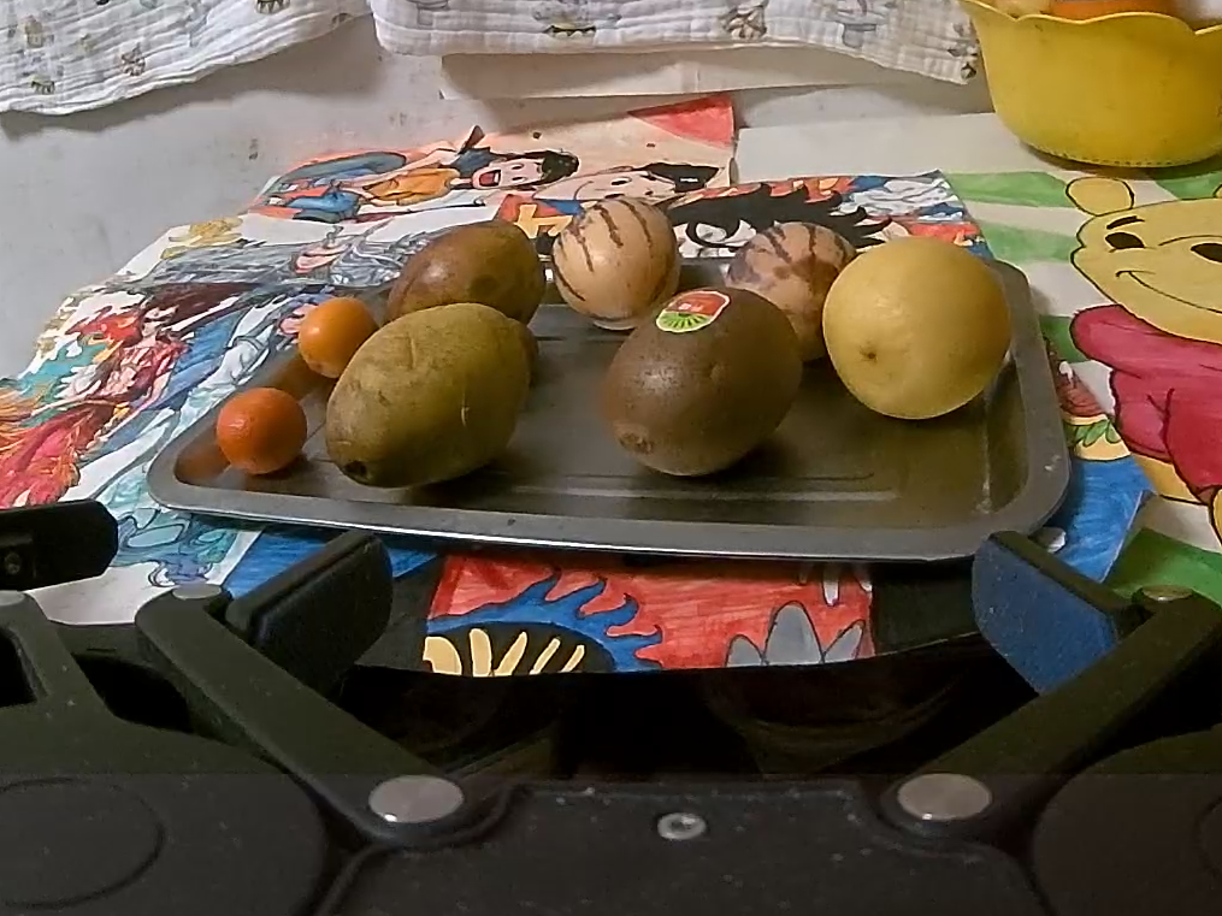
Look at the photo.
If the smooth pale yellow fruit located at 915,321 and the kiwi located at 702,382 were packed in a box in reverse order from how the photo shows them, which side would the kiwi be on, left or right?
right

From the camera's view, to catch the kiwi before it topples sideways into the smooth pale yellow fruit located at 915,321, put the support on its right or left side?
right

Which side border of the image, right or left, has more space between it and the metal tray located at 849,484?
left

